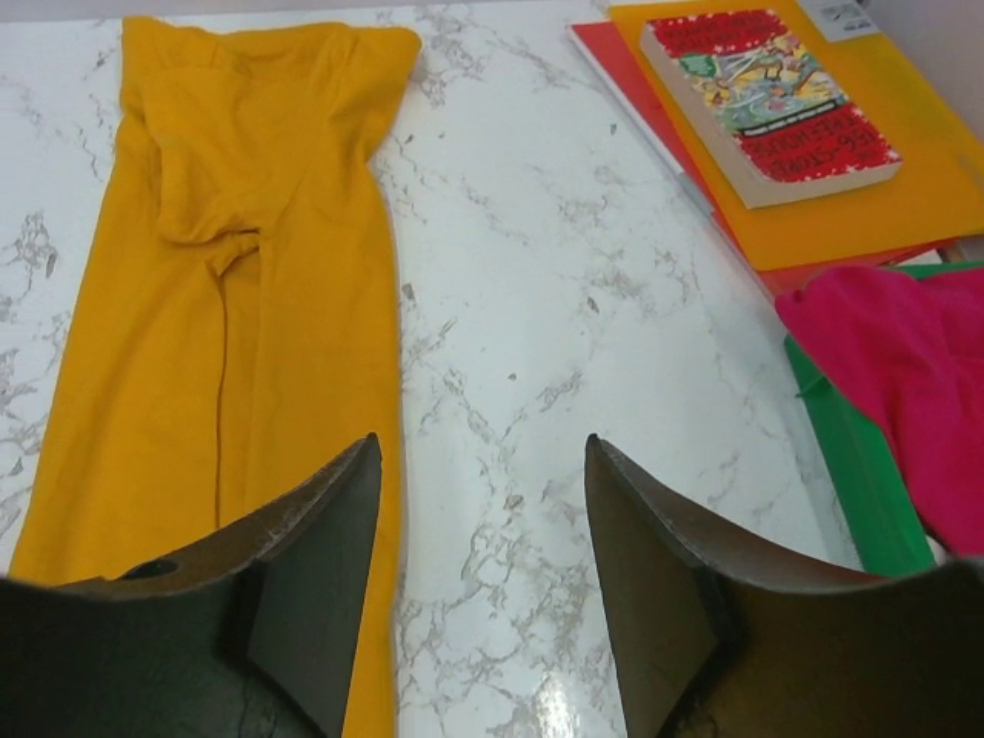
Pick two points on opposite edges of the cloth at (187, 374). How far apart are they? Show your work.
Actual size: about 21.1 cm
Endpoints: (61, 370), (398, 383)
Apparent size = sqrt((398 - 61)^2 + (383 - 370)^2) = 337 px
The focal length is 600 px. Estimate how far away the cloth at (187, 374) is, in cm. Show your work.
Distance = focal length * actual size / apparent size = 600 * 21.1 / 337 = 37.6 cm
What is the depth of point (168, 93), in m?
0.452
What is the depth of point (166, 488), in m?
0.343
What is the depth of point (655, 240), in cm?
44.9
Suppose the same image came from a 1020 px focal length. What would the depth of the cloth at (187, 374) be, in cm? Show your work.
Distance = focal length * actual size / apparent size = 1020 * 21.1 / 337 = 63.9 cm
